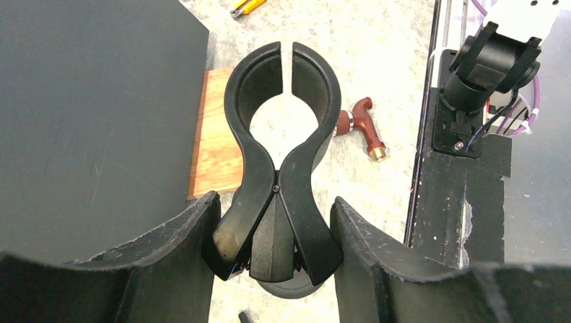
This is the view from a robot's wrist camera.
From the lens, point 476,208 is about 417mm away.
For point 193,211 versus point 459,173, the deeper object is point 459,173.
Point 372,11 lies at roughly 590mm from the camera.
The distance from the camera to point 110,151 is 342mm.
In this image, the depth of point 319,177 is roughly 455mm.
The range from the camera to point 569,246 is 390mm.
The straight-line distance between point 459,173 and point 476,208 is 54mm.
